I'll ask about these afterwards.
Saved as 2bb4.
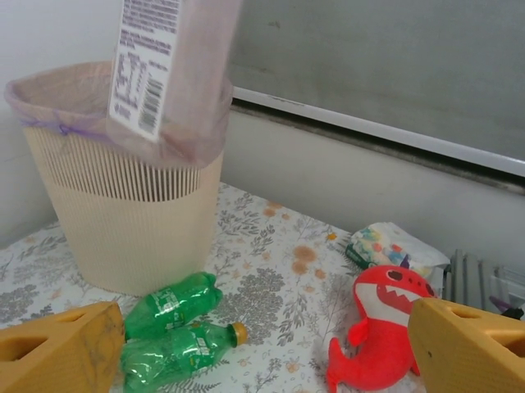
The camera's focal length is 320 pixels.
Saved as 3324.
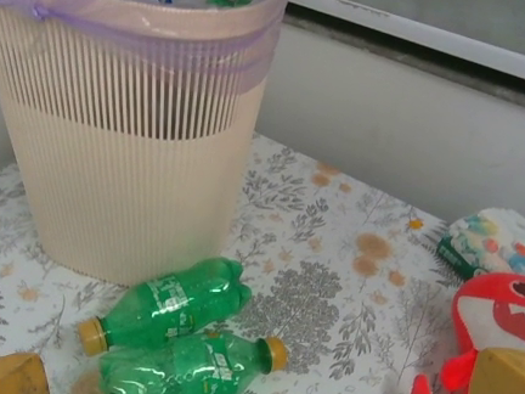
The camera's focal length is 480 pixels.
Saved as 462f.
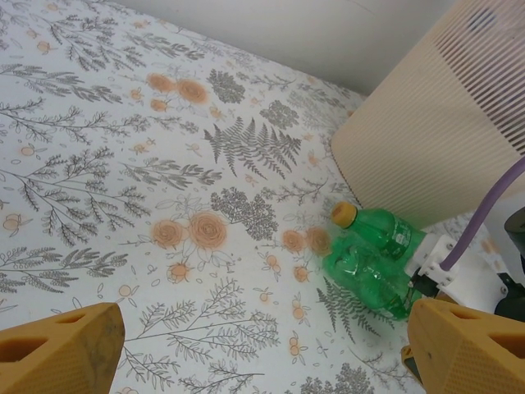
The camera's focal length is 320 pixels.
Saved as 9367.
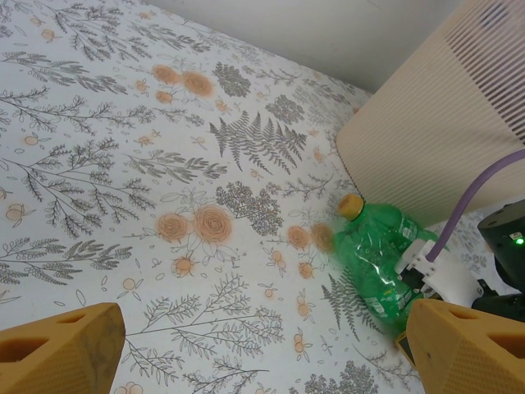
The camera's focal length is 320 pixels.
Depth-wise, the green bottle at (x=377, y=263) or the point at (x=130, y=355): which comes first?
The point at (x=130, y=355)

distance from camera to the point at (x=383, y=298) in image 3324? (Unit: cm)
54.4 centimetres

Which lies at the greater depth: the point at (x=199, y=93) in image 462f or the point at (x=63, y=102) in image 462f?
The point at (x=199, y=93) in image 462f

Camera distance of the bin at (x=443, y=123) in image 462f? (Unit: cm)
35.8 centimetres

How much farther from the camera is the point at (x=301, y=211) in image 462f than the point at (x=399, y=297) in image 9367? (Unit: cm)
6.9 centimetres

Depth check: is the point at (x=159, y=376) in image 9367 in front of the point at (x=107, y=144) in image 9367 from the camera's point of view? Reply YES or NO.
YES

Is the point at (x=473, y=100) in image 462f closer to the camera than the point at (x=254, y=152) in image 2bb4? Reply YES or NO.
YES

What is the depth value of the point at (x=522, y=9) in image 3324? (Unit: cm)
61.6 centimetres

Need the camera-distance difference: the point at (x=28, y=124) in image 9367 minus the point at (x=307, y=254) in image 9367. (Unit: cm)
-9.4 centimetres

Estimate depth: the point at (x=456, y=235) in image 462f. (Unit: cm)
58.4 centimetres

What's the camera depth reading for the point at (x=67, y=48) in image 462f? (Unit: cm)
35.2 centimetres

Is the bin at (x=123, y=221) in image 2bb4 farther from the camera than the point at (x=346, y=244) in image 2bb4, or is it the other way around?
The point at (x=346, y=244) in image 2bb4

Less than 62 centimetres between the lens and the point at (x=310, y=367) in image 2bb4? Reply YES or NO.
YES

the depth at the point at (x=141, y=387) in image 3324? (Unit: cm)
36.0 centimetres

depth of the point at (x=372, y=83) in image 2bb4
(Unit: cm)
65.9 centimetres

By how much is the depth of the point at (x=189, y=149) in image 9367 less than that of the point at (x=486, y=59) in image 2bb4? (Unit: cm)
19.7 centimetres

